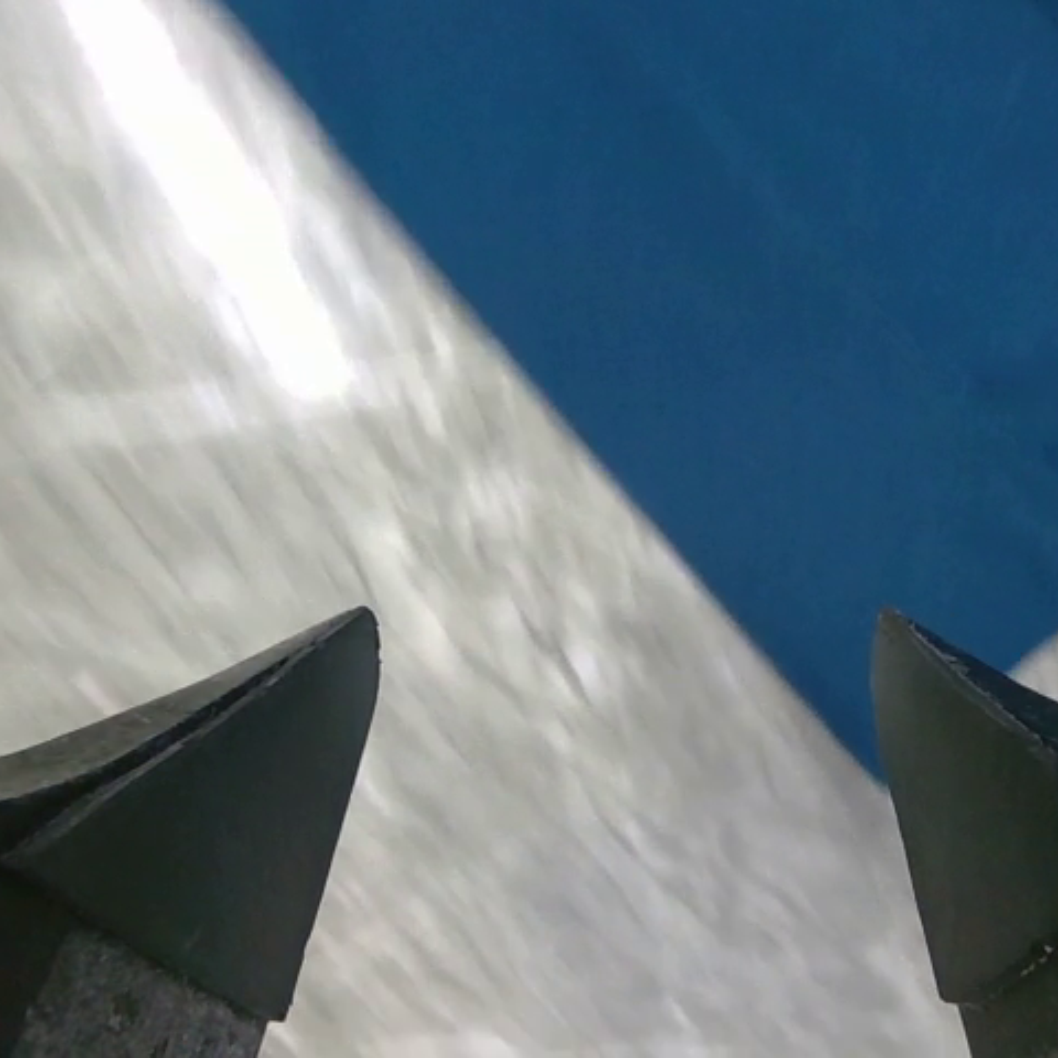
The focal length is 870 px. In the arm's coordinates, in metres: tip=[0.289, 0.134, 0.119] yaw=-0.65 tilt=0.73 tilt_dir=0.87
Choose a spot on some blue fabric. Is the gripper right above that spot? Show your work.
Blue fabric: at (889, 287)
Spot straight below the gripper: (622, 532)
Gap right in the image ≈ 0.077 m
Gap up in the image ≈ 0.071 m
Image right, in the arm's axes = (cos(yaw), sin(yaw)) = (cos(-0.65), sin(-0.65)) = (0.796, -0.605)
Image up, in the arm's axes = (-sin(yaw), cos(yaw)) = (0.605, 0.796)
Move = gap right * image right + gap up * image up = 0.077 * (0.796, -0.605) + 0.071 * (0.605, 0.796) = (0.104, 0.010) m
Goal = tip + move = (0.289, 0.134) + (0.104, 0.010) = (0.393, 0.144) m
Length of the move = sqrt(0.104^2 + 0.010^2) = 0.104 m
Lined up (within 0.02 m)? 0.104 >= 0.02, so no
